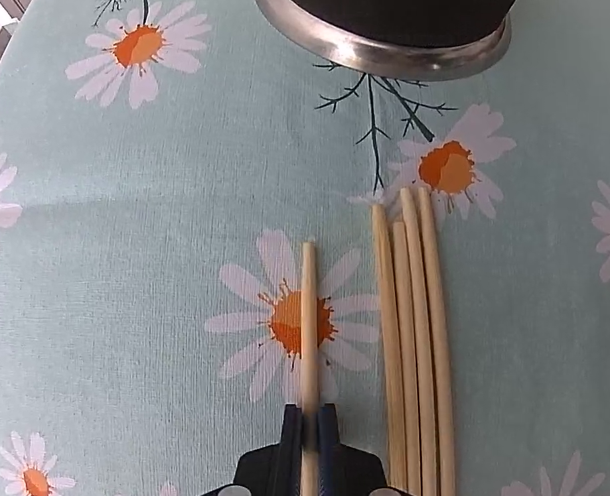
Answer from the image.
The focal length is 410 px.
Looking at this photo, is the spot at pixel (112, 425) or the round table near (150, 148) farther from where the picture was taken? round table near (150, 148)
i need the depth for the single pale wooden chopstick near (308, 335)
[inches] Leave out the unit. 5
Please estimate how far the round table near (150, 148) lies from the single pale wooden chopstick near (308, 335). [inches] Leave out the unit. 3
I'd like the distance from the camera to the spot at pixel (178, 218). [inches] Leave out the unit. 5
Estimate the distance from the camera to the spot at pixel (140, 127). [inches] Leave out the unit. 6
